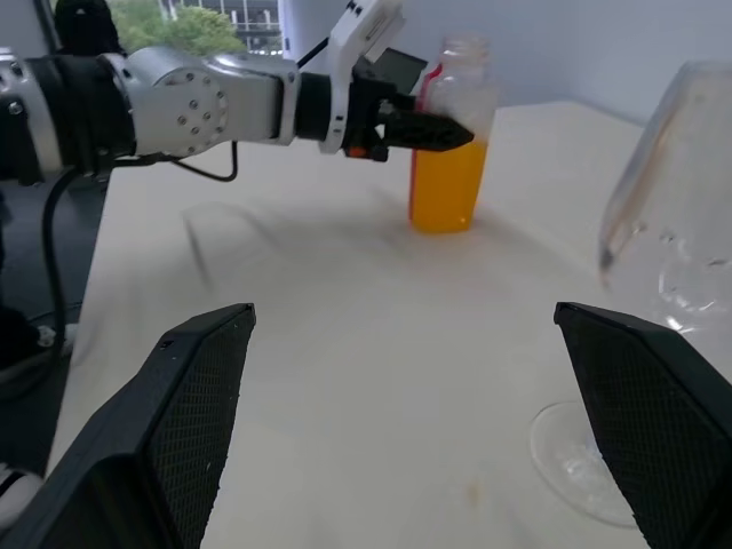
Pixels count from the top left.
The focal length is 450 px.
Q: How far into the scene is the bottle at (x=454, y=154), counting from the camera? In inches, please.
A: 14.7in
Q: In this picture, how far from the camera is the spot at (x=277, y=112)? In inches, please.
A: 13.4in
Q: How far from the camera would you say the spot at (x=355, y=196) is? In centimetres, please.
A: 48.4cm
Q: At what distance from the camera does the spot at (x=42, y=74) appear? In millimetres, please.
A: 259mm
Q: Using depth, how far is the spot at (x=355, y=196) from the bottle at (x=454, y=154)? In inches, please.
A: 5.5in
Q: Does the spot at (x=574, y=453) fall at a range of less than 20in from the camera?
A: Yep
